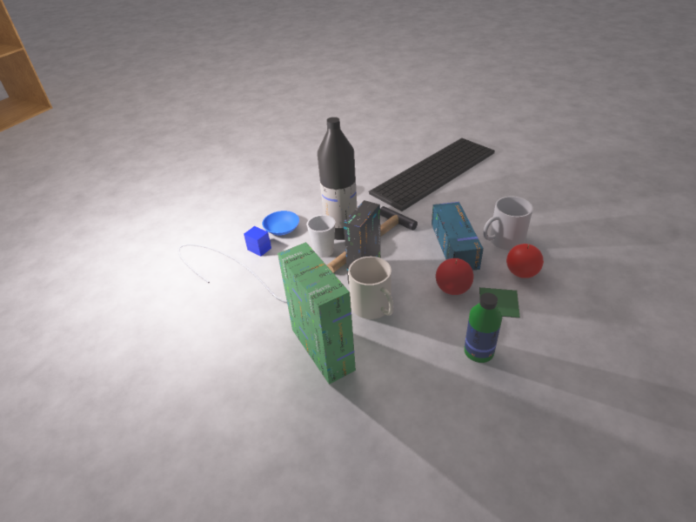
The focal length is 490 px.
Tell me the distance between pixel column 3, row 33 and pixel column 286, row 216.
A) 3 feet
B) 5 feet
-> B) 5 feet
Tell me the distance between the box at column 456, row 234 and the bottle at column 483, row 329.
A) 2 feet
B) 4 feet
C) 1 foot
-> C) 1 foot
Tell me the distance between pixel column 440, row 163 and the cup at column 323, row 237. (Unit: feet) Round it.
-> 2 feet.
